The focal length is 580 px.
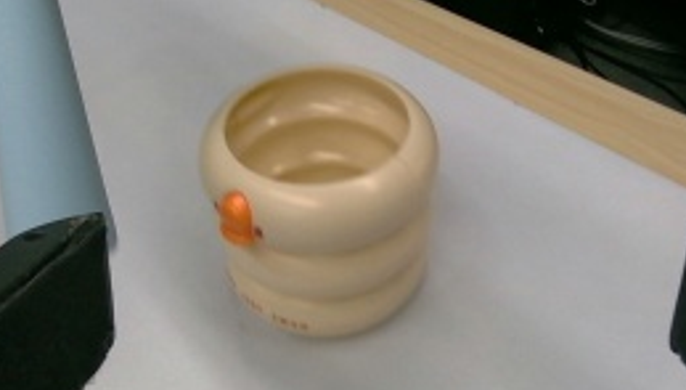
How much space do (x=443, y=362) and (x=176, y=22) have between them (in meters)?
0.375

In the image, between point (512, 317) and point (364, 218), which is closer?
point (364, 218)

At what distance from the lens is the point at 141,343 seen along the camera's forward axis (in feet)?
0.928

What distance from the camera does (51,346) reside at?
0.072 meters

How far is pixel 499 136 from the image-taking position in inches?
14.90

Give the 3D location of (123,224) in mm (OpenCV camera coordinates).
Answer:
(-130, 17, 337)

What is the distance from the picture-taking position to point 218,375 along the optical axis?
27.0 centimetres

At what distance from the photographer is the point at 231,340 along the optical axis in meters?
0.282

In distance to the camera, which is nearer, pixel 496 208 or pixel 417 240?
pixel 417 240

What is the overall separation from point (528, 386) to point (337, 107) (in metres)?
0.156

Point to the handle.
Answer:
[22, 57]

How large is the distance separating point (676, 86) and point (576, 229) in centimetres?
144.8

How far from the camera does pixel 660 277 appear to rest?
29.9 centimetres

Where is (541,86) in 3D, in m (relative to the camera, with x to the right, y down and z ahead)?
(0.155, -0.085, 0.451)

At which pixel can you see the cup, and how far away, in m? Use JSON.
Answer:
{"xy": [324, 200], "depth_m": 0.216}

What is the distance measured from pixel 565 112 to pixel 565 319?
7.73 inches

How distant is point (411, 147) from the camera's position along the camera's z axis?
9.05 inches

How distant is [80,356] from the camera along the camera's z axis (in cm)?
7.9

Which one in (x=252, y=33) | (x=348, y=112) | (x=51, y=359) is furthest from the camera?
(x=252, y=33)
